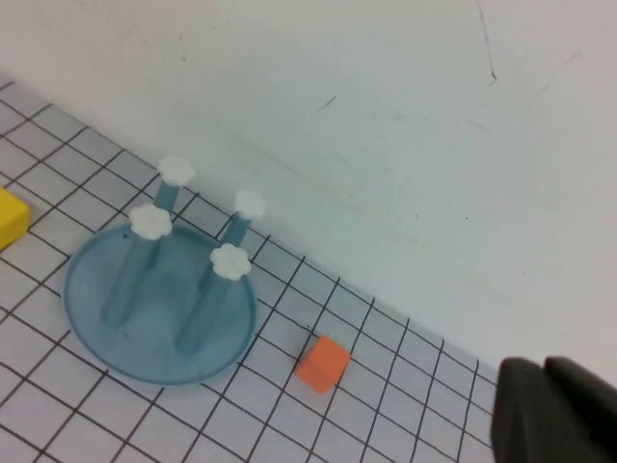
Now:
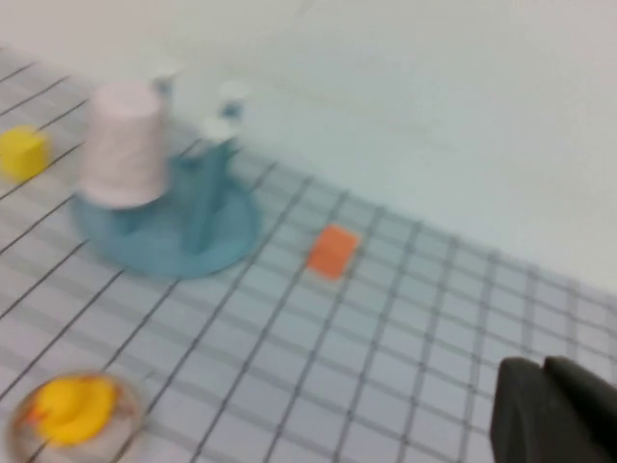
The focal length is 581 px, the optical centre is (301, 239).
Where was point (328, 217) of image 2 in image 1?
[321, 310]
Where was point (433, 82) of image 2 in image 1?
[455, 205]
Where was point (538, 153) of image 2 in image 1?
[542, 290]
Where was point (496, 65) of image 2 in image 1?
[524, 206]
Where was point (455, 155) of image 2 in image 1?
[460, 271]
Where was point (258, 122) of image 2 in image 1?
[265, 195]
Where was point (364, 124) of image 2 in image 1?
[376, 223]
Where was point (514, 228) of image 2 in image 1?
[501, 344]
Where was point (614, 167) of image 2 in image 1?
[612, 318]
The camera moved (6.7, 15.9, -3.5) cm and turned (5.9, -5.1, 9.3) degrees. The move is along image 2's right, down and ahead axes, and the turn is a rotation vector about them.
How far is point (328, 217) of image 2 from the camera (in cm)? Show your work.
Same point in image 1: (321, 310)
Lens distortion: small
With the camera's turn undone = (321, 310) rotated by (-5.9, 5.1, -9.3) degrees = (390, 364)
Parallax in y = 364 - 217 = 147 px
Pixels from centre = 364 - 239 = 125 px
Depth = (focal length * move down - pixels from centre * move ahead) / parallax = (581 * 15.9 - 125 * (-3.5)) / 147 = (9237.9 - (-437.5)) / 147 = 9675.4 / 147 = 65.8 cm
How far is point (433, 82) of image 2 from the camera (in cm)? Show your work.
Same point in image 1: (455, 205)
Lens distortion: small
With the camera's turn undone = (455, 205) rotated by (-5.9, 5.1, -9.3) degrees = (508, 235)
Parallax in y = 235 - 82 = 153 px
Pixels from centre = 235 - 239 = -4 px
Depth = (focal length * move down - pixels from centre * move ahead) / parallax = (581 * 15.9 - (-4) * (-3.5)) / 153 = (9237.9 - 14) / 153 = 9223.9 / 153 = 60.3 cm
